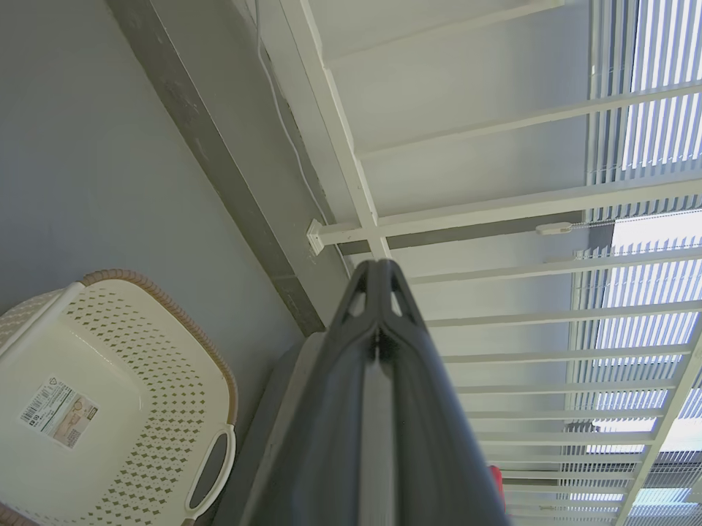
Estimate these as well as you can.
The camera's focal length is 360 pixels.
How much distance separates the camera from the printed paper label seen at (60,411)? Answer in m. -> I'd estimate 0.399m.
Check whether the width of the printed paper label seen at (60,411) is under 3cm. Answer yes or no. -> No.
